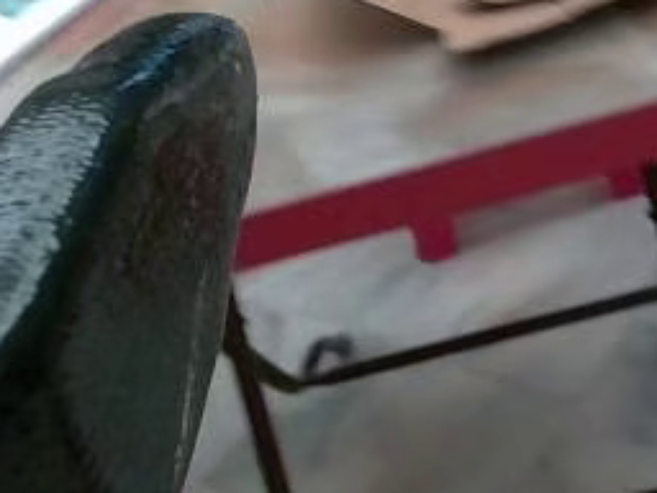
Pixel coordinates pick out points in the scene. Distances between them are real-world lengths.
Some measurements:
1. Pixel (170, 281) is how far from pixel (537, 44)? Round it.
22 centimeters
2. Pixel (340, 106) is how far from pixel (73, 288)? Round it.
24 centimeters
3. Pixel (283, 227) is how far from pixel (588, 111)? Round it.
8 centimeters
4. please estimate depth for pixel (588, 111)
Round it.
25 centimeters
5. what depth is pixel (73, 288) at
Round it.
6 centimeters
